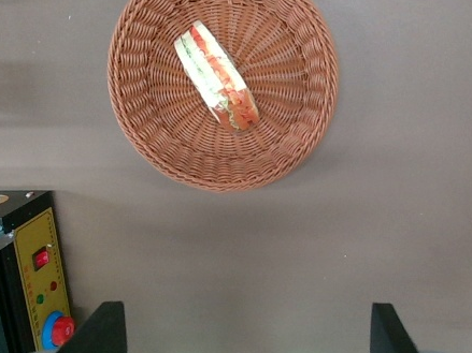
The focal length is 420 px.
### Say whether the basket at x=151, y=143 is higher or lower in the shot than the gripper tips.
higher

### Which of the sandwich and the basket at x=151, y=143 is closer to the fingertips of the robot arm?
the sandwich

